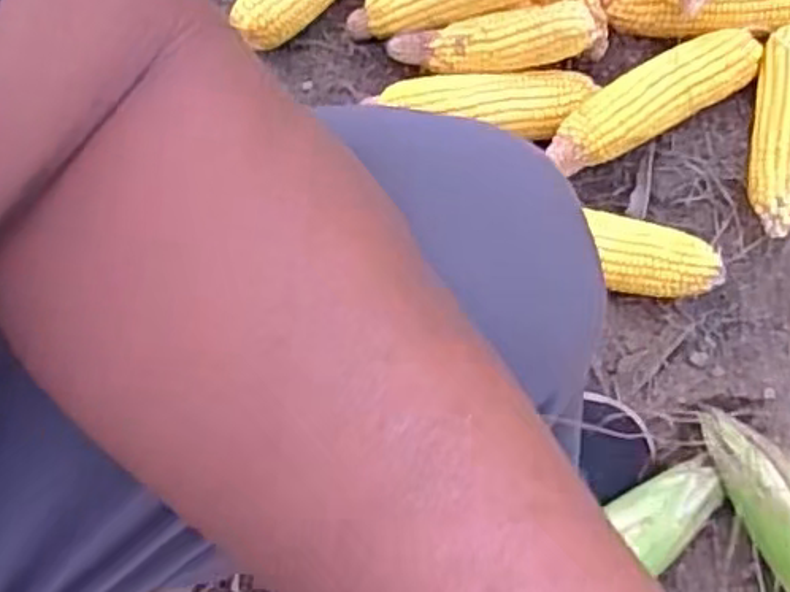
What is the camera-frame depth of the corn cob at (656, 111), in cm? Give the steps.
Edges: (548, 156), (757, 39)
Physical size parallel to the image plane ≈ 19.7 cm
Apparent size = √((757 - 548)² + (156 - 39)²) = 240 px
Focal length ≈ 930 px
Depth = focal length · physical size / apparent size = 930 · 19.7 / 240 = 76.3 cm
